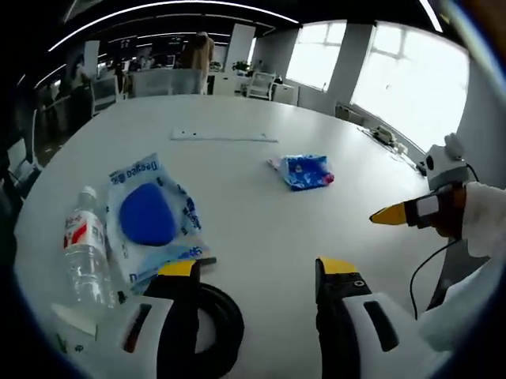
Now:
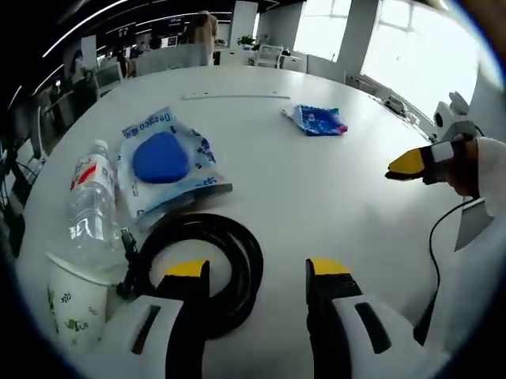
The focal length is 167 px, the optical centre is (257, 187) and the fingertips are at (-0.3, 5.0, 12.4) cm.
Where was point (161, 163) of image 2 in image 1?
[148, 223]
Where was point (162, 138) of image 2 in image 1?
[148, 191]
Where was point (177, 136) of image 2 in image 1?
[163, 190]
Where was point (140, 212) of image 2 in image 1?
[132, 276]
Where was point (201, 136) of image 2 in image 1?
[186, 195]
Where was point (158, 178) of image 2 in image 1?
[146, 240]
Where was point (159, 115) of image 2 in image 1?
[146, 163]
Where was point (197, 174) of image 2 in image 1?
[182, 240]
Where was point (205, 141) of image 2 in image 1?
[191, 201]
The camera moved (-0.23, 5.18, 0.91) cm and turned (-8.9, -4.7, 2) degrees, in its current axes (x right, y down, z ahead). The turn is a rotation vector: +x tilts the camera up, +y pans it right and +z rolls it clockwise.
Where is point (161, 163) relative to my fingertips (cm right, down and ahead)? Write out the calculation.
Same point in image 1: (148, 223)
Lens distortion: too large to triangulate
Depth: about 18.2 cm
Right of the camera: about -11.9 cm
Down from the camera: about -3.1 cm
Offset = (right, down, depth) - fingertips = (-11.9, -3.1, 18.2) - (-0.3, 5.0, 12.4) = (-11.6, -8.1, 5.8) cm
Between the fingers? no
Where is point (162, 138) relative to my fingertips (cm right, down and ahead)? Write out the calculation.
Same point in image 1: (148, 191)
Lens distortion: too large to triangulate
Depth: about 21.4 cm
Right of the camera: about -14.3 cm
Down from the camera: about -7.4 cm
Offset = (right, down, depth) - fingertips = (-14.3, -7.4, 21.4) - (-0.3, 5.0, 12.4) = (-14.0, -12.4, 9.0) cm
Between the fingers? no
